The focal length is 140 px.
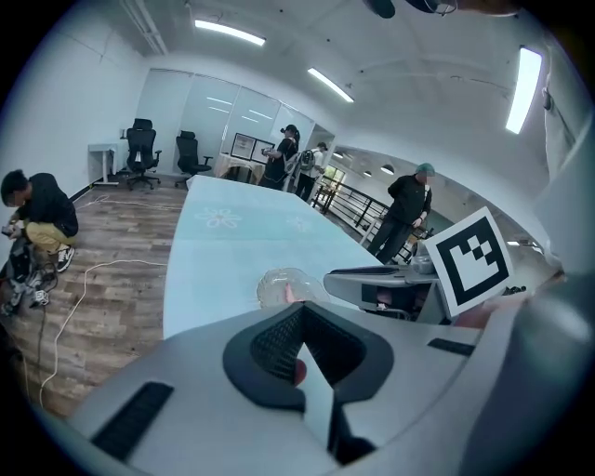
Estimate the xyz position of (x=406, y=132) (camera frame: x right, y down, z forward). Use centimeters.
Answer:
(251.1, -242.1, 234.3)

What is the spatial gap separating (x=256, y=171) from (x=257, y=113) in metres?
1.589

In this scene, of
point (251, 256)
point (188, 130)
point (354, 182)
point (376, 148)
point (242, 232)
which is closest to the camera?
point (251, 256)

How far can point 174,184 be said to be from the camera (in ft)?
7.003

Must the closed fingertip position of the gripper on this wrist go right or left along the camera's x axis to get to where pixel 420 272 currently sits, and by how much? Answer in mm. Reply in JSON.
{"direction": "right", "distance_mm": 111}

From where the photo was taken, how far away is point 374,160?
4.170 metres

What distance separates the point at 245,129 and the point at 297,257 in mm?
3667

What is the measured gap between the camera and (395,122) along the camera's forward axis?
2.483 m

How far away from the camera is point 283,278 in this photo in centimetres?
32.1

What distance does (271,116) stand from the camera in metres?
2.804

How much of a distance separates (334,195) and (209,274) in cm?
403.2

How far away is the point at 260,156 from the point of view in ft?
8.319

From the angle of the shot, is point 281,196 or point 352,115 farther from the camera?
point 352,115

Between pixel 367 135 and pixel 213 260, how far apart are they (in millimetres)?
4589

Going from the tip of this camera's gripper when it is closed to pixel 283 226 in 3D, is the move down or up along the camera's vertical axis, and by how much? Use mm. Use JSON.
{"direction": "up", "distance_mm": 95}

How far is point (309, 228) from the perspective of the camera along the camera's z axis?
2.198ft

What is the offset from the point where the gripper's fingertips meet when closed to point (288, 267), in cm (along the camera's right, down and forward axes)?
(-3.6, 3.4, 27.6)

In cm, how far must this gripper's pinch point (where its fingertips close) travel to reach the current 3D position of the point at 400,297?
8.8

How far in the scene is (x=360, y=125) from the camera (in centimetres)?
331.2

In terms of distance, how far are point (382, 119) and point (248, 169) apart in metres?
3.664

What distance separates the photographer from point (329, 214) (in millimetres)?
4114

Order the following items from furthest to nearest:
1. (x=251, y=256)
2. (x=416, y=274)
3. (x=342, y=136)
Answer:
1. (x=342, y=136)
2. (x=251, y=256)
3. (x=416, y=274)

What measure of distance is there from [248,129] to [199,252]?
3.676 meters

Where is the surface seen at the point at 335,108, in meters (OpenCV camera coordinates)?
(1.094, -3.869, 3.306)

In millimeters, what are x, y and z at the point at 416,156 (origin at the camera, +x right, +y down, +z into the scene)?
(2563, -1745, 2302)

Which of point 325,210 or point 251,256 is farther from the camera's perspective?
point 325,210

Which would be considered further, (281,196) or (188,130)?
(188,130)
